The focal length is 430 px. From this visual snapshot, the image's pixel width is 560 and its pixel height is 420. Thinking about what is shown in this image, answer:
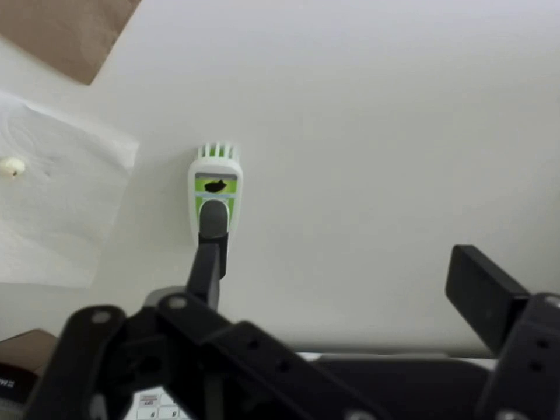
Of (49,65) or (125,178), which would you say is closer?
(49,65)

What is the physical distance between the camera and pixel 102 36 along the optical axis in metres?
0.254

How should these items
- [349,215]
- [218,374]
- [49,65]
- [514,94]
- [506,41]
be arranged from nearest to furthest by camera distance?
1. [218,374]
2. [49,65]
3. [506,41]
4. [514,94]
5. [349,215]

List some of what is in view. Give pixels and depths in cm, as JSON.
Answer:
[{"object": "brush", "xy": [217, 185], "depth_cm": 30.2}]

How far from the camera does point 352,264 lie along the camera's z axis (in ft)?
1.370

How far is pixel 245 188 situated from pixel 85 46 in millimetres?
151

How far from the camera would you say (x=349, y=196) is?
1.179 feet

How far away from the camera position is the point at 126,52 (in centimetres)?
26.1

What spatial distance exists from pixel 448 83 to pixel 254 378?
27.7 centimetres

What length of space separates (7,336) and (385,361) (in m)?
0.480

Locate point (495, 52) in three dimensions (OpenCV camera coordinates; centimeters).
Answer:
(14.0, -10.3, 29.0)

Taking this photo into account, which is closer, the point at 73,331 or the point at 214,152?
the point at 73,331

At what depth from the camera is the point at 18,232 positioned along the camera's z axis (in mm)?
344

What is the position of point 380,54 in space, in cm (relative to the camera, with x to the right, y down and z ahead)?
(6.4, -10.0, 28.2)

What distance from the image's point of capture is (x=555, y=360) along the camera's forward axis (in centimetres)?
9.0

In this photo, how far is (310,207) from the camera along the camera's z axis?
14.32 inches

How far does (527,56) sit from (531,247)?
0.204 meters

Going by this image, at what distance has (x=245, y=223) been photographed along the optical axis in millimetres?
367
